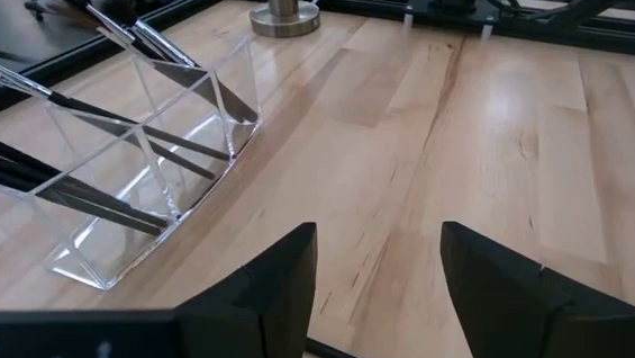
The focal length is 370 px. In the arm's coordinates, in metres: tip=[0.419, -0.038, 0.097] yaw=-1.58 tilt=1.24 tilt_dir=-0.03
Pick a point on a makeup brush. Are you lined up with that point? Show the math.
Makeup brush: pixel (110, 1)
Spot straight below the gripper: below the image
Gap right in the image ≈ -0.155 m
Gap up in the image ≈ 0.162 m
Image right, in the arm's axes = (cos(yaw), sin(yaw)) = (cos(-1.58), sin(-1.58)) = (-0.009, -1.000)
Image up, in the arm's axes = (-sin(yaw), cos(yaw)) = (1.000, -0.009)
Move = gap right × image right + gap up × image up = -0.155 × (-0.009, -1.000) + 0.162 × (1.000, -0.009) = (0.163, 0.154) m
New position = tip + move = (0.419, -0.038) + (0.163, 0.154) = (0.582, 0.116) m
Distance to move = √(0.163² + 0.154²) = 0.224 m
Lined up (within 0.02 m)? 0.224 ≥ 0.02, so no
